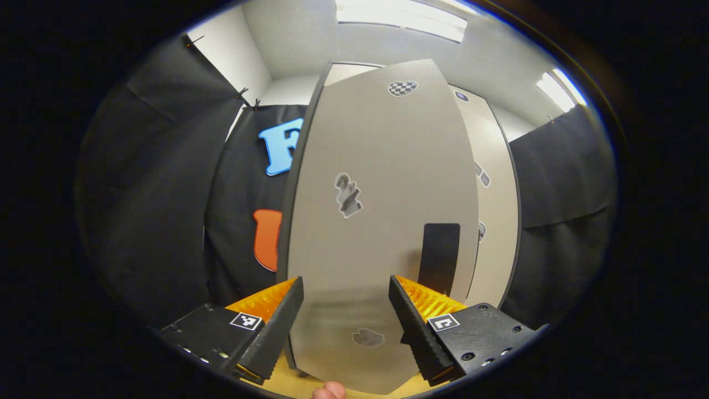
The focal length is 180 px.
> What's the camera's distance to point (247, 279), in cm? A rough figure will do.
61
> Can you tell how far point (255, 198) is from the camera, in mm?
703
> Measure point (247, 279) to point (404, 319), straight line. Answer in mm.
776
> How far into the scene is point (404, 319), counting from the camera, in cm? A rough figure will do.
9
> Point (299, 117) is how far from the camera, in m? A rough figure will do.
0.87
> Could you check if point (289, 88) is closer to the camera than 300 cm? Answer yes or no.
Yes.
